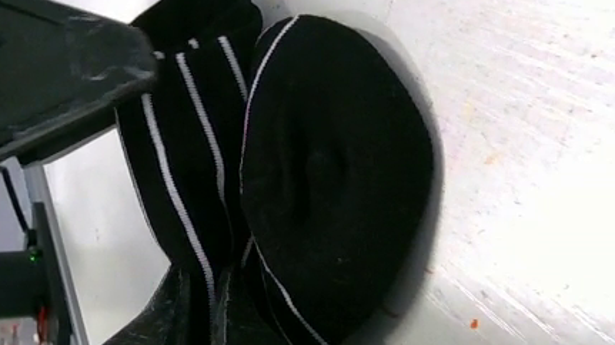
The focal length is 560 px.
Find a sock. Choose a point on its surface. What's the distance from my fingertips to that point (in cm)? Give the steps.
Where the fingertips would meet: pixel (209, 276), depth ~ 14.9 cm
Sock: pixel (337, 166), depth ~ 10.7 cm
Ahead = object depth - fingertip depth = 10.7 - 14.9 = -4.2 cm
Right of the fingertips ~ 2.6 cm
Down from the fingertips ~ -2.6 cm
Straight-line distance = sqrt(ahead**2 + right**2 + down**2) = sqrt((-4.2)**2 + 2.6**2 + (-2.6)**2) = 5.6 cm
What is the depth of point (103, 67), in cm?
13.0
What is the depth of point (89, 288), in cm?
37.9
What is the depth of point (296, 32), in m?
0.118
